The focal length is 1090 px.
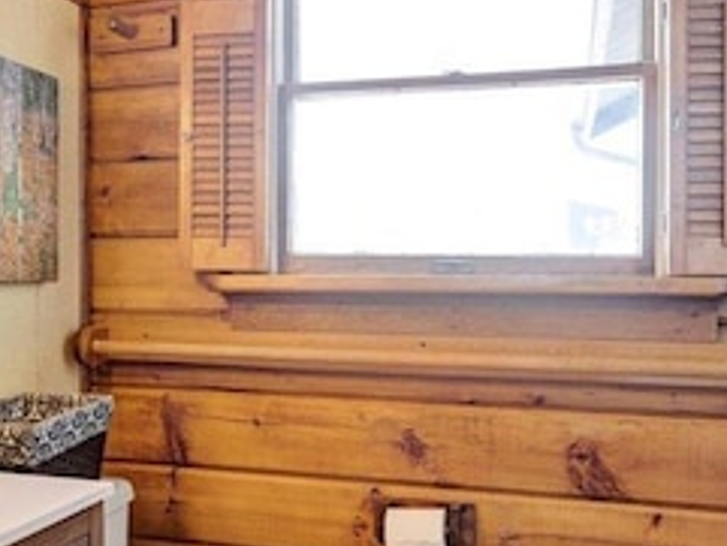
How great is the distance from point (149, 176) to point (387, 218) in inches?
23.1

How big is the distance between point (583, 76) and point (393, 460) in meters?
0.90

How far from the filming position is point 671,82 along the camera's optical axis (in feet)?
7.72

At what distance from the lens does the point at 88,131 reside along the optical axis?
8.84ft

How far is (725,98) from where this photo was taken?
2338 mm

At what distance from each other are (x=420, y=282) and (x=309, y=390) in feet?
1.17

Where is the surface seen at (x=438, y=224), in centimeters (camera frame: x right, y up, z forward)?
(16, 10, 253)

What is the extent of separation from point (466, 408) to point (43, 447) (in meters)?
0.96

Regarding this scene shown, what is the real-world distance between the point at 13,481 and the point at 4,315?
0.73 m

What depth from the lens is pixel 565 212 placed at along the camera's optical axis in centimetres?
246

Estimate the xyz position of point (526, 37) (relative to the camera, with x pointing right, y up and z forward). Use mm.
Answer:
(328, 490, 2515)

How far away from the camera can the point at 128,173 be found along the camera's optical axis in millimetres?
2669

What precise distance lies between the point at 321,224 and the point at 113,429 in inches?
28.0

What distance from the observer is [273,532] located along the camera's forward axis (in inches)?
99.1

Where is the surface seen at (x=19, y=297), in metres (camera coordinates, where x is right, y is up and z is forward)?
(-0.76, -0.05, 2.34)

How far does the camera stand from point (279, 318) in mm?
2557

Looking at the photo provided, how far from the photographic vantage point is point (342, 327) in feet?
8.27

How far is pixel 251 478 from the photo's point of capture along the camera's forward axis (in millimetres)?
2534
